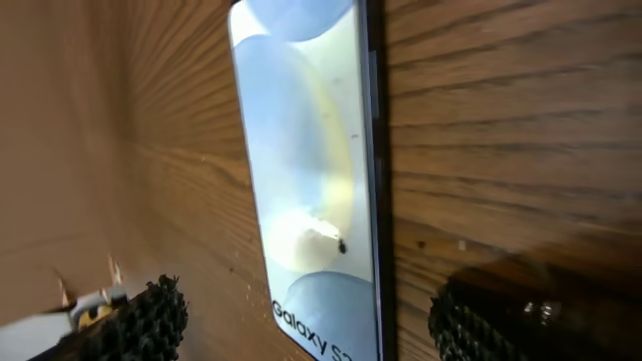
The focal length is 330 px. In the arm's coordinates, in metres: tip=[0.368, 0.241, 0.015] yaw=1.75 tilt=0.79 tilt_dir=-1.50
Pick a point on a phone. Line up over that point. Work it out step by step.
Phone: at (306, 41)
Spot straight below the gripper: (360, 269)
Error right in the picture: about -0.026 m
Error up in the picture: about 0.071 m
Picture right, in the arm's axes = (cos(yaw), sin(yaw)) = (cos(1.75), sin(1.75)) = (-0.178, 0.984)
Picture up, in the arm's axes = (-sin(yaw), cos(yaw)) = (-0.984, -0.178)
Move = error right * picture right + error up * picture up = -0.026 * (-0.178, 0.984) + 0.071 * (-0.984, -0.178) = (-0.065, -0.038) m
Target = tip + move = (0.368, 0.241) + (-0.065, -0.038) = (0.303, 0.203) m
Length of the move = sqrt((-0.065)^2 + (-0.038)^2) = 0.075 m
Lined up before moving (within 0.02 m)? 0.075 >= 0.02, so no
